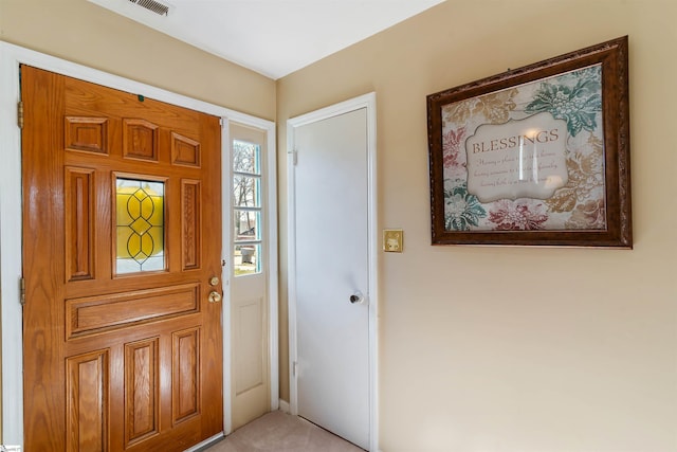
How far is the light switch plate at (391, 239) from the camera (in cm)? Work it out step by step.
Edge pixels: (392, 229), (392, 252)
Actual span ≈ 12.9 cm
Apparent span = 252 - 229 = 23 px
Focal length ≈ 330 px
Distance from the camera = focal length * actual span / apparent span = 330 * 12.9 / 23 = 185.1 cm
